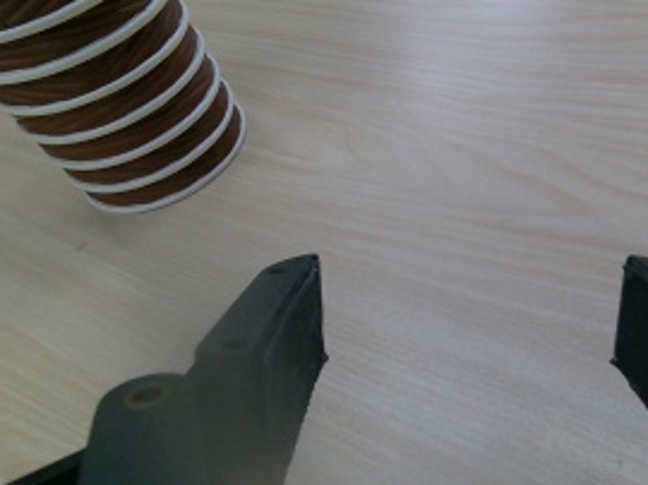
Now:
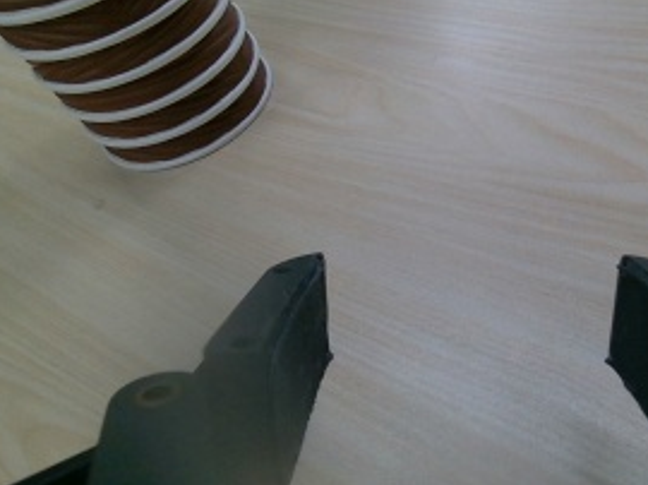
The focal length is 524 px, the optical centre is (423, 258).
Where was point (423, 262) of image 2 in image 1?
[388, 294]
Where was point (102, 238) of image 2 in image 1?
[83, 279]
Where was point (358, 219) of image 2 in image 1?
[328, 255]
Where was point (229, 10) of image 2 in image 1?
[204, 63]
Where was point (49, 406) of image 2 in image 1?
[34, 443]
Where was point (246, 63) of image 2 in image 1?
[221, 111]
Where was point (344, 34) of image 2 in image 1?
[313, 80]
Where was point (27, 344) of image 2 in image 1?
[11, 384]
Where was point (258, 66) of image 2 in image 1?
[232, 113]
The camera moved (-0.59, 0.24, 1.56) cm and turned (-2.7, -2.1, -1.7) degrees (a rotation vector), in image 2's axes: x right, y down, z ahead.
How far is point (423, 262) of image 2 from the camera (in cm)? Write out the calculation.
Same point in image 1: (388, 294)
Lens distortion: small
Without the rotation = (388, 294) rotated by (2.7, 2.1, 1.7) degrees = (407, 268)
Shift in x = 407 - 423 = -16 px
Pixels from centre = 407 - 423 = -16 px
Depth = (focal length * move right - pixels from centre * move ahead) / shift = (524 * (-0.59) - (-16) * 1.56) / (-16) = (-309.16 - (-24.96)) / (-16) = -284.2 / (-16) = 17.8 cm
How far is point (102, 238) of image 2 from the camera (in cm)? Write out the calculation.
Same point in image 1: (83, 279)
Lens distortion: small
Without the rotation = (83, 279) rotated by (2.7, 2.1, 1.7) degrees = (110, 245)
Shift in x = 110 - 102 = 8 px, too small to triangulate
Depth: about 21.4 cm
